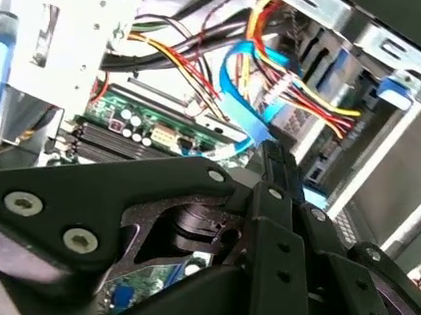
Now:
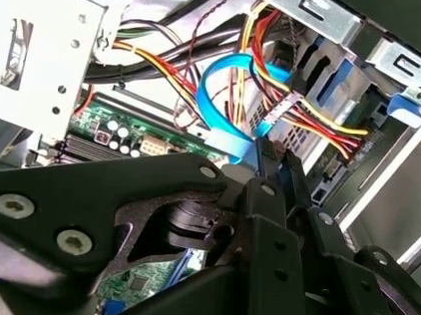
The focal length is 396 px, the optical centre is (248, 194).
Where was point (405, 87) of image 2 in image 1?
[392, 70]
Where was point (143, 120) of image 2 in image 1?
[154, 110]
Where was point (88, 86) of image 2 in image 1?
[104, 74]
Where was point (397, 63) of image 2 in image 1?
[383, 46]
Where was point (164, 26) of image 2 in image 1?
[175, 21]
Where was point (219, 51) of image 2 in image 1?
[227, 42]
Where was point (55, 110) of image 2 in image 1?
[77, 87]
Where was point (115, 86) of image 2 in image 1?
[129, 77]
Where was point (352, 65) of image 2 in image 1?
[348, 54]
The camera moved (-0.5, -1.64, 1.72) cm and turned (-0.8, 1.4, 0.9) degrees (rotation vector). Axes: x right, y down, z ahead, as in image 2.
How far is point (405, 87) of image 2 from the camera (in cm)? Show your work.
Same point in image 1: (392, 70)
Lens distortion: small
Corrected for the turn = (392, 70) rotated by (0.8, -1.4, -0.9) degrees = (380, 63)
Disparity in x = 380 − 405 = -25 px
Pixels from centre = 380 − 248 = 132 px
Depth = (focal length × move right − pixels from centre × move ahead) / disparity = (396 × (-0.5) − 132 × 1.72) / (-25) = (-198 − 227.04) / (-25) = -425.04 / (-25) = 17.0 cm
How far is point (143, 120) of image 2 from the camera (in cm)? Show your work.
Same point in image 1: (154, 110)
Lens distortion: small
Corrected for the turn = (154, 110) rotated by (0.8, -1.4, -0.9) degrees = (142, 105)
Disparity in y = 105 − 120 = -15 px
Pixels from centre = 105 − 194 = -89 px
Depth = (focal length × move down − pixels from centre × move ahead) / disparity = (396 × (-1.64) − (-89) × 1.72) / (-15) = (-649.44 − (-153.08)) / (-15) = -496.36 / (-15) = 33.1 cm
